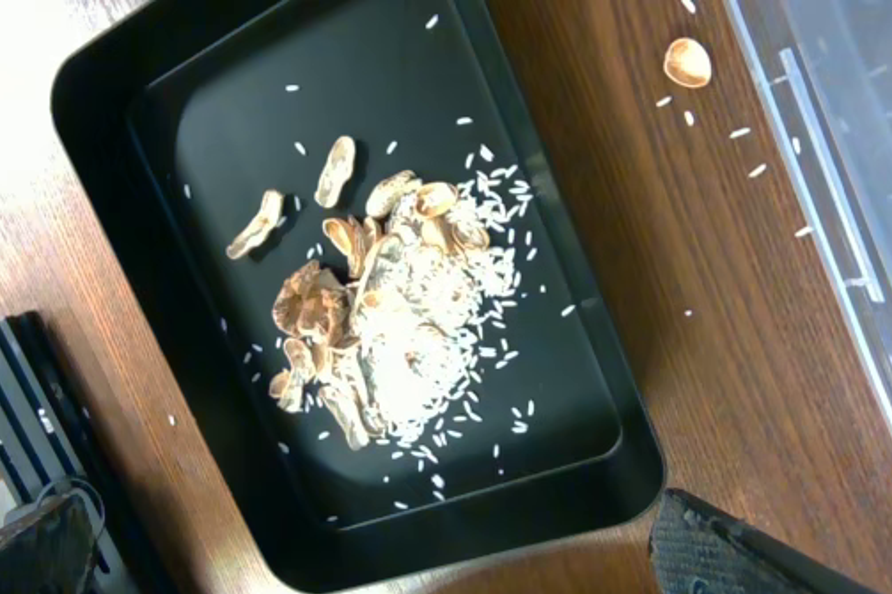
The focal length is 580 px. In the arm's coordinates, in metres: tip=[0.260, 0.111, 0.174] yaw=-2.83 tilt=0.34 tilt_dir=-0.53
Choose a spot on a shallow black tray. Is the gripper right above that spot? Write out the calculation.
Shallow black tray: pixel (176, 114)
Where the gripper would land: (464, 319)
Error right in the image ~ -0.143 m
Error up in the image ~ 0.092 m
Image right, in the arm's axes = (cos(yaw), sin(yaw)) = (cos(-2.83), sin(-2.83)) = (-0.952, -0.307)
Image up, in the arm's axes = (-sin(yaw), cos(yaw)) = (0.307, -0.952)
Move = error right * image right + error up * image up = -0.143 * (-0.952, -0.307) + 0.092 * (0.307, -0.952) = (0.164, -0.044) m
Target = tip + move = (0.260, 0.111) + (0.164, -0.044) = (0.424, 0.067) m
Distance to move = sqrt(0.164**2 + (-0.044)**2) = 0.170 m
Lined up (within 0.02 m)? 0.170 >= 0.02, so no
